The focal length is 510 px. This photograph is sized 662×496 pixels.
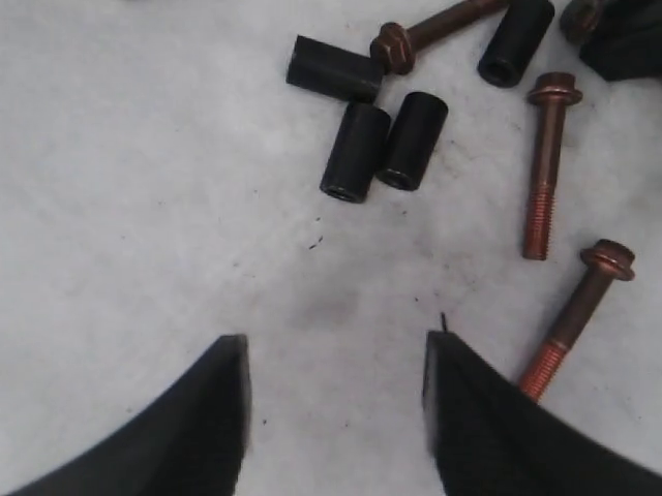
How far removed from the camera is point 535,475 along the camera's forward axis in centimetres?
6.4

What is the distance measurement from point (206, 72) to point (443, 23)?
9.7 cm

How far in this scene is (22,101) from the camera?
0.627ft

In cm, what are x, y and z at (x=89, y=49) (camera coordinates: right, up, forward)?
(-9.3, 6.8, 19.8)

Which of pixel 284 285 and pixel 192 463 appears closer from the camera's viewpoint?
pixel 192 463

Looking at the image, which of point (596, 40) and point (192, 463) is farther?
point (596, 40)

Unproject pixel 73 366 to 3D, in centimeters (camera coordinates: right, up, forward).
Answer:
(-9.1, -5.0, 18.2)

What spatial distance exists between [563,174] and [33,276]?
0.213 meters

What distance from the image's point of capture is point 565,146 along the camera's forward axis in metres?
0.223

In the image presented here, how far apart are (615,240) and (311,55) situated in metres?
0.150

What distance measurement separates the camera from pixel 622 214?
0.732ft

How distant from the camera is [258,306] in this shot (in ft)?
0.636

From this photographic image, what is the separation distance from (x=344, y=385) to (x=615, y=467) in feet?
0.445

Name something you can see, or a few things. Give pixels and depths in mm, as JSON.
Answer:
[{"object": "sleeves", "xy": [354, 152], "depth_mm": 188}]

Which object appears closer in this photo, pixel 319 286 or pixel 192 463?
pixel 192 463

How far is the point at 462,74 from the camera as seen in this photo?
0.220 metres

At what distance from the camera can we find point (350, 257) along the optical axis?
202mm

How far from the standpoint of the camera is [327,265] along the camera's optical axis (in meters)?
0.200
